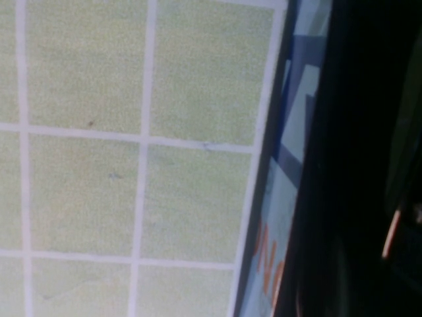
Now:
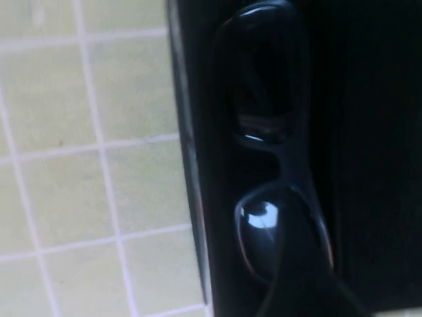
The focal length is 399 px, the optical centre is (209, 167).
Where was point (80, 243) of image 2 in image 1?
[85, 256]
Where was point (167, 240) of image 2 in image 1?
[196, 277]
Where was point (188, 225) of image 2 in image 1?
[231, 266]
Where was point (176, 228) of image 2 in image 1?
[213, 266]
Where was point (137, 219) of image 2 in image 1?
[166, 243]
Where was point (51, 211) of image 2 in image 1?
[57, 208]
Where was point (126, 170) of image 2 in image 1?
[168, 178]
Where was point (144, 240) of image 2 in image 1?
[167, 271]
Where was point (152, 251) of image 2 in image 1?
[174, 287]
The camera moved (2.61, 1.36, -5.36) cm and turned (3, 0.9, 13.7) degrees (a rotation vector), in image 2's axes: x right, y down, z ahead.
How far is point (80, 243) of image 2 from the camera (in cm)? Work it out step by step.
Match in image 1: (85, 256)
Lens distortion: small
Corrected for the turn = (85, 256) rotated by (-3, -0.9, -13.7) degrees = (104, 307)
Disparity in y = 307 - 243 = 64 px
Pixels from centre = 307 - 167 = 140 px
Depth = (focal length * move down - pixels from centre * move ahead) / disparity = (399 * 1.36 - 140 * (-5.36)) / 64 = (542.64 - (-750.4)) / 64 = 1293.04 / 64 = 20.2 cm
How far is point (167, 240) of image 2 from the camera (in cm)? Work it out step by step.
Match in image 1: (196, 277)
Lens distortion: small
Corrected for the turn = (196, 277) rotated by (-3, -0.9, -13.7) degrees = (219, 300)
Disparity in y = 300 - 240 = 60 px
Pixels from centre = 300 - 167 = 133 px
Depth = (focal length * move down - pixels from centre * move ahead) / disparity = (399 * 1.36 - 133 * (-5.36)) / 60 = (542.64 - (-712.88)) / 60 = 1255.52 / 60 = 20.9 cm
